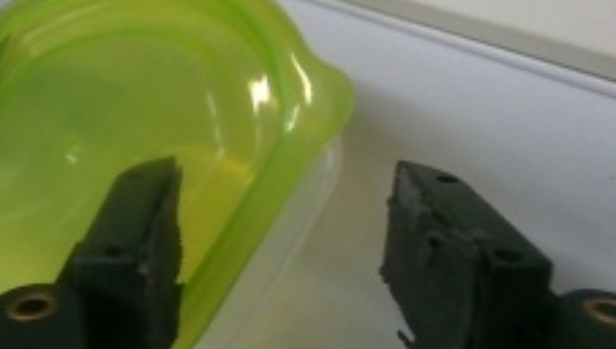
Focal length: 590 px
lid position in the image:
column 99, row 113
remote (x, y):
remote not found
